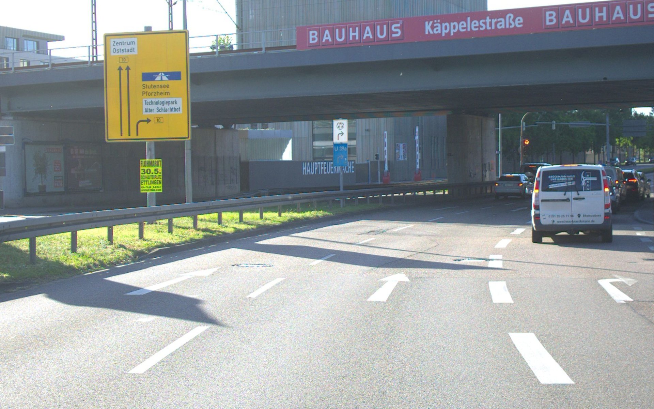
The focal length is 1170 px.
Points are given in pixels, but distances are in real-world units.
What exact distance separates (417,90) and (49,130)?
22.3m

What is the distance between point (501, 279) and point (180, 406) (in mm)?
11811

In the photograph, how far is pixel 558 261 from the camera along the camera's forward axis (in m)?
23.8

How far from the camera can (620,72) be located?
1798 inches

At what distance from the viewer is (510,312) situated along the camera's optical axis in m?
14.6

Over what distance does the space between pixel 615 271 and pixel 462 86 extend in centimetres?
2833

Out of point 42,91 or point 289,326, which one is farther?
point 42,91

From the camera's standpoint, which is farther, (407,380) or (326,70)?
(326,70)

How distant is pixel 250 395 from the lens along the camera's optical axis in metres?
8.68

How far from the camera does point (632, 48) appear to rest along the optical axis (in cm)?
4325

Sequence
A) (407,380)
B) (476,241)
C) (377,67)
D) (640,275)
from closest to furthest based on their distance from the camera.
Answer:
(407,380) < (640,275) < (476,241) < (377,67)

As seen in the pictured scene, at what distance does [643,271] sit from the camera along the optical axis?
838 inches

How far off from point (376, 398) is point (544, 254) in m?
18.3

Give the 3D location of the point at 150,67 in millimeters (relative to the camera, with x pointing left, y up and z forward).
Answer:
(4823, 3650, 32319)

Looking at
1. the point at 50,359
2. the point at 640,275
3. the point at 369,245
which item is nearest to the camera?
the point at 50,359

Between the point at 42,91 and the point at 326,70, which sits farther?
the point at 42,91

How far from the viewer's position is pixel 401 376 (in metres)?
9.69

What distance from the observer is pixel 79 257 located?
70.3 ft

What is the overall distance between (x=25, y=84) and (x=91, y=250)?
122 ft

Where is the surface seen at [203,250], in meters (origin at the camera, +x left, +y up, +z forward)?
(2.65, -1.09, 25.59)

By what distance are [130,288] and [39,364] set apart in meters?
6.92

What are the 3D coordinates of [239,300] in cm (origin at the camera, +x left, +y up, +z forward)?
(113, -133, 1559)

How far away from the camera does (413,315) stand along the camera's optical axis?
14.4m
